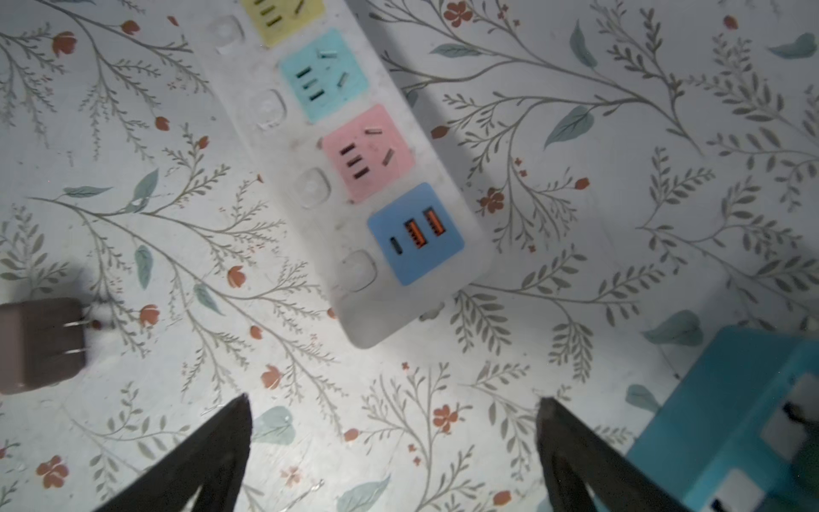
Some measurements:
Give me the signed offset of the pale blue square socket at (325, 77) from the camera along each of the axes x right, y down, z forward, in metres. (-0.033, -0.077, 0.138)
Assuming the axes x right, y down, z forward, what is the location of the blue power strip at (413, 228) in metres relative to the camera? (0.009, -0.009, 0.132)
